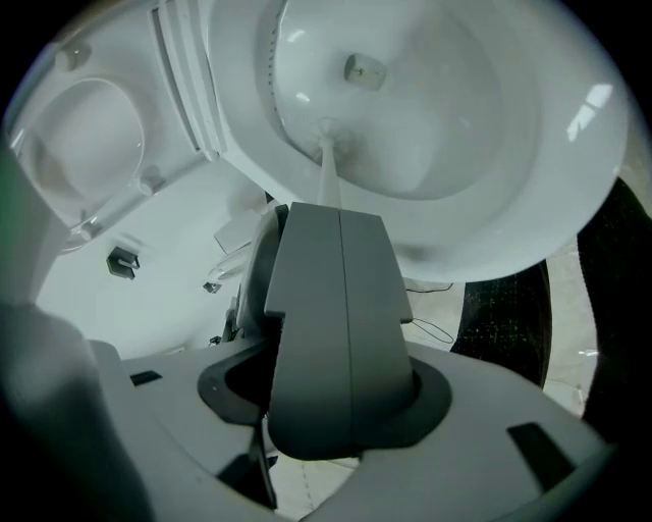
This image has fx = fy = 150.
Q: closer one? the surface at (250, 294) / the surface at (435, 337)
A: The surface at (250, 294).
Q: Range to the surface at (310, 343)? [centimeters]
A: 6 centimeters.
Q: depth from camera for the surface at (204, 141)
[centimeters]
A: 22 centimeters.
